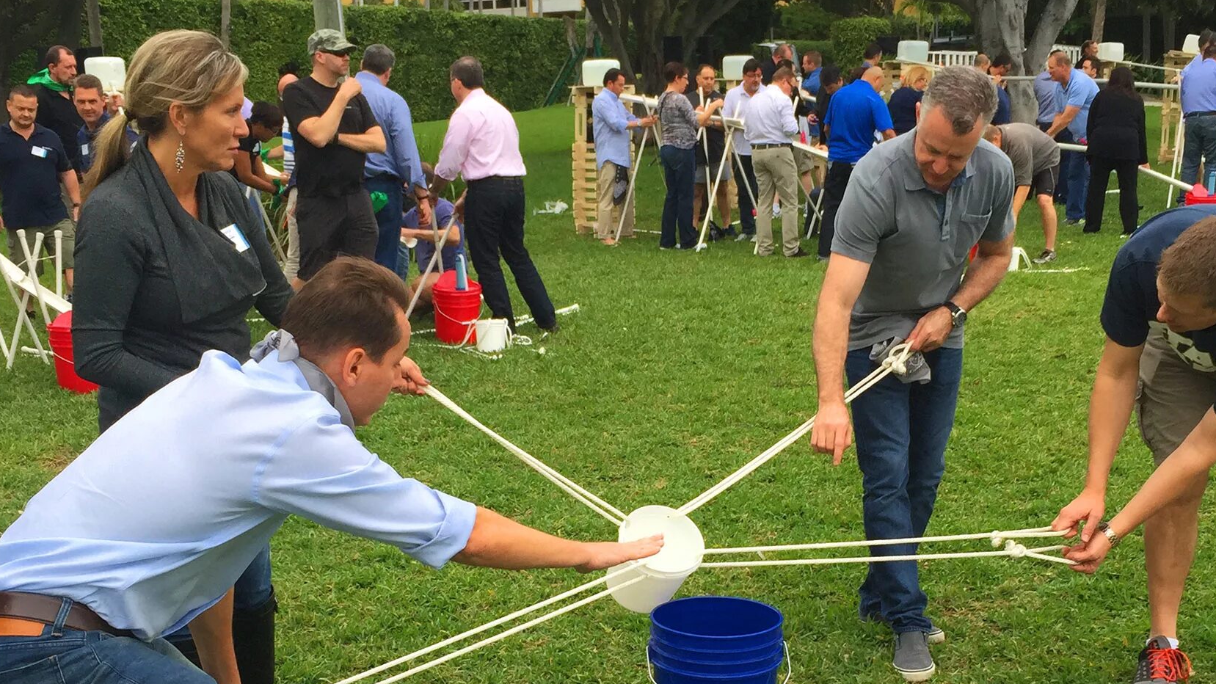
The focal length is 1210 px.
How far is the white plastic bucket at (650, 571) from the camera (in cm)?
344.7
